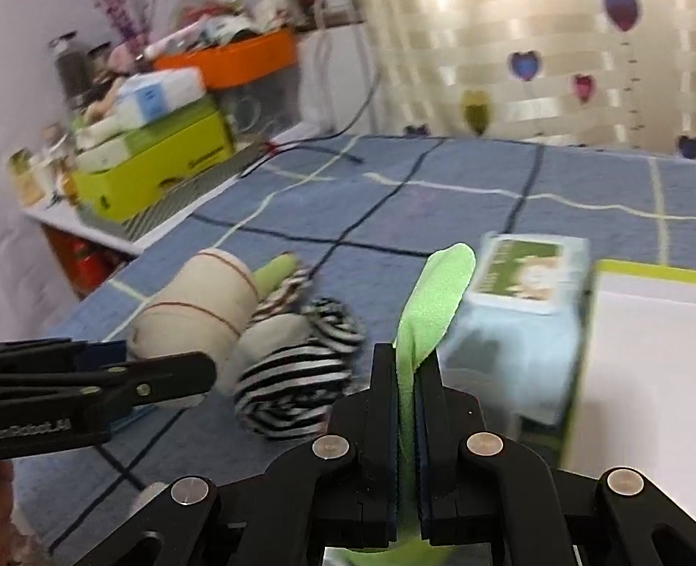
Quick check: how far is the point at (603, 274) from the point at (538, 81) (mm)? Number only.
377
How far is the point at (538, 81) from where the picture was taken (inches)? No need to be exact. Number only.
22
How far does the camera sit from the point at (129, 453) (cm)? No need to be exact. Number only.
31
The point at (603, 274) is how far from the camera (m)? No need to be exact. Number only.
0.33
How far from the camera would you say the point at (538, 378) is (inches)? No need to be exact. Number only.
10
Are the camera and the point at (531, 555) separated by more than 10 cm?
Nope
